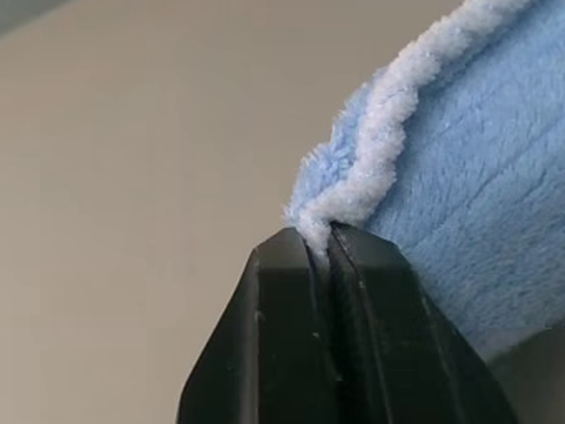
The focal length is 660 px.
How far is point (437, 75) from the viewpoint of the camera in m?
0.104

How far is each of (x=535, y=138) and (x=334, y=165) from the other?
0.104ft

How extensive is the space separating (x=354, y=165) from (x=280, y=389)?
4.3cm

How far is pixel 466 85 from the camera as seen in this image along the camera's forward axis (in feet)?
0.347

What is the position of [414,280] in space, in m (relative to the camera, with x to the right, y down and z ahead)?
(0.016, 0.008, 0.079)

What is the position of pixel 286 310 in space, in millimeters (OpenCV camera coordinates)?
(0, 11, 72)

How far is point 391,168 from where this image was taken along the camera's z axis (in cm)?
9.9

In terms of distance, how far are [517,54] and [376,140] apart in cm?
2.9

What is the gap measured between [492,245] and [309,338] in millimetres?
46

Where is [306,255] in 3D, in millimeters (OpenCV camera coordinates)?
(3, 6, 85)

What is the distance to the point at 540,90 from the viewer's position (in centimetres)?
10.4

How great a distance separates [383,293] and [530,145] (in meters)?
0.042

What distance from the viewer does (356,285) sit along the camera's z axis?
7.8 centimetres

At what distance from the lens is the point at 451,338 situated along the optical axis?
7.2cm

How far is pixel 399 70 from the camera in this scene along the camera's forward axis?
105 millimetres

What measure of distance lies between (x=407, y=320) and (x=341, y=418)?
0.041 feet

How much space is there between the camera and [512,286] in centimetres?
10.6

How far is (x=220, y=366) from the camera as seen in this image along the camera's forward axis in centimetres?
6.7
